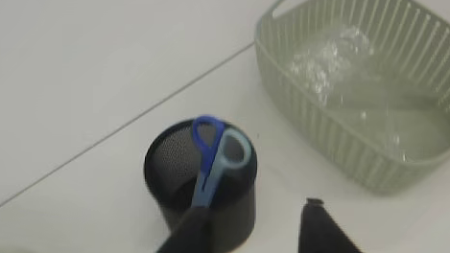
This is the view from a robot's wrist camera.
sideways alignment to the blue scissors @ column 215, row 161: 27 mm to the left
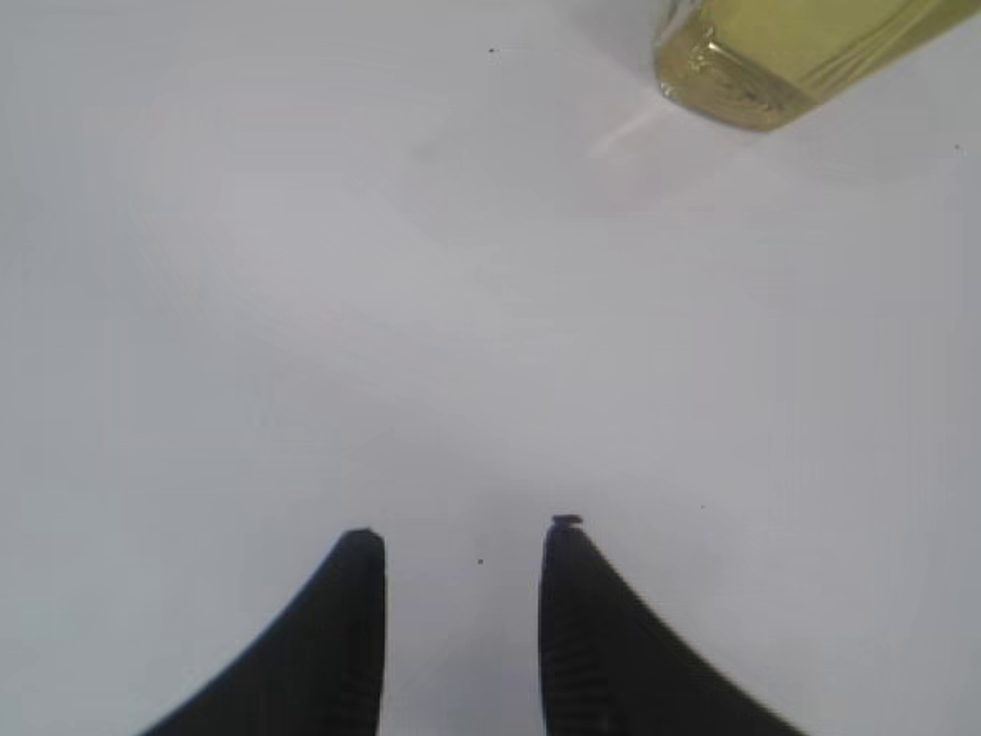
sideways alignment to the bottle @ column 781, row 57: 101 mm to the right
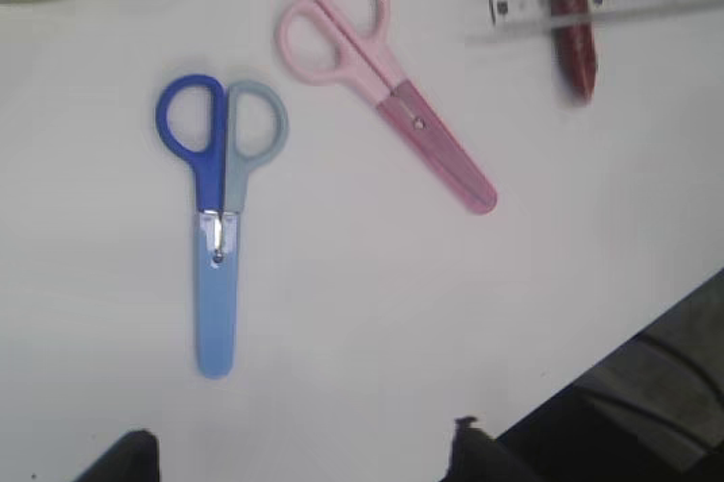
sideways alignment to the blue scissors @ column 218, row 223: 33 mm to the left
